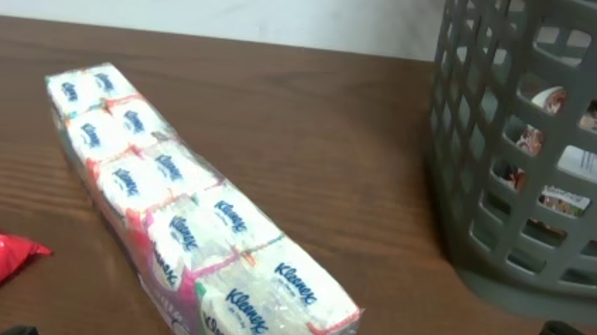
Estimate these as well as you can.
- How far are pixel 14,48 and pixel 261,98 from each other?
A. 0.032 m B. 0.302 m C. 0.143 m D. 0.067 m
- B
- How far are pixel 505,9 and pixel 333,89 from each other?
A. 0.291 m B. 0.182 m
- A
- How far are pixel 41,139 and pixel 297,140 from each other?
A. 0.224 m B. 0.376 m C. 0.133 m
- A
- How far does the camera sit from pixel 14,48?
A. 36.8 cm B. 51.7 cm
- B
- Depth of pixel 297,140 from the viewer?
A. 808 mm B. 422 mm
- B
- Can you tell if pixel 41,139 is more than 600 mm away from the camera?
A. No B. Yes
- A
